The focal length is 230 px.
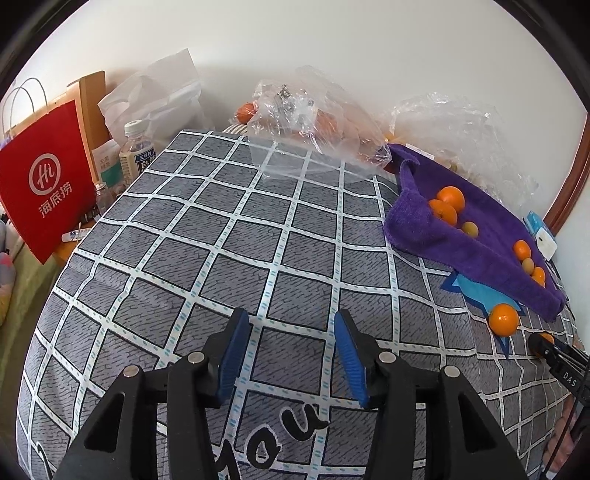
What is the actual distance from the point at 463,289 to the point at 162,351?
0.243 meters

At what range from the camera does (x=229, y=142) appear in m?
0.240

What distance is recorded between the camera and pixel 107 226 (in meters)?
0.144

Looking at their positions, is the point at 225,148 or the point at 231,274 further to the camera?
the point at 225,148

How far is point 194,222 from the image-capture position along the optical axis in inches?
6.34

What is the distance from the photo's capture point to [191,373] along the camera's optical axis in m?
0.065

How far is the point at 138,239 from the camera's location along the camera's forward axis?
138 mm

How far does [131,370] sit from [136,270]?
8.0 centimetres

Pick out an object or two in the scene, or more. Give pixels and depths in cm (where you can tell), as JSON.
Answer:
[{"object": "bottle", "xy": [135, 153], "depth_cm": 24.1}, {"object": "red paper bag", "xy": [46, 177]}]

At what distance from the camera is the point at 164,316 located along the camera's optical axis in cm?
10.7

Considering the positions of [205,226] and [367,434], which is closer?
[367,434]

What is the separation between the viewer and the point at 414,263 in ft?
0.587

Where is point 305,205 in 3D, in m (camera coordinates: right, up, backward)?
(0.013, 0.046, -0.201)

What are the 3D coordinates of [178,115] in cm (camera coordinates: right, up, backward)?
(-20.2, 25.3, -31.1)

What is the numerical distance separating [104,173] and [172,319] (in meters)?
0.499

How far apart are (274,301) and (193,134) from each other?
0.236 metres

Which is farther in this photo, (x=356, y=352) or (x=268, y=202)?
(x=268, y=202)

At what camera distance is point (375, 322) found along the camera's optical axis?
0.133 metres
